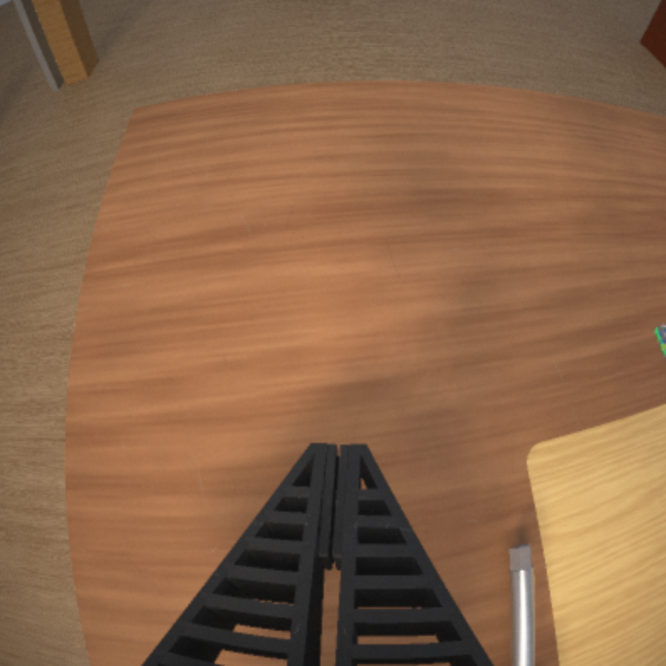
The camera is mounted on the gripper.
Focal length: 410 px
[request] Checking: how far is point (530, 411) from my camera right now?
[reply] 6.6 in
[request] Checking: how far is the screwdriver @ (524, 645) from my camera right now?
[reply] 4.5 in
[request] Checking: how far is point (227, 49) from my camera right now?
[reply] 53.4 in
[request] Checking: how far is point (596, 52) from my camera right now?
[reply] 59.5 in
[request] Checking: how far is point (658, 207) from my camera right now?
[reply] 8.6 in
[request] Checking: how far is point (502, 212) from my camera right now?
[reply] 8.3 in
